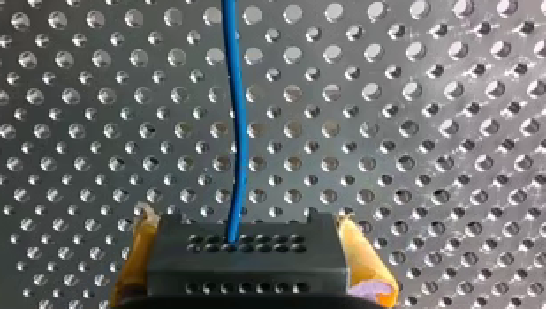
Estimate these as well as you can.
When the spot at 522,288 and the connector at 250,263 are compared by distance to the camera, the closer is the connector at 250,263.
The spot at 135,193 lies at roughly 31 centimetres from the camera.
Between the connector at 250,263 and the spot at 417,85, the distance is 20 centimetres.
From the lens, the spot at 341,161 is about 29 centimetres away.
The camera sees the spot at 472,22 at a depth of 26 centimetres.
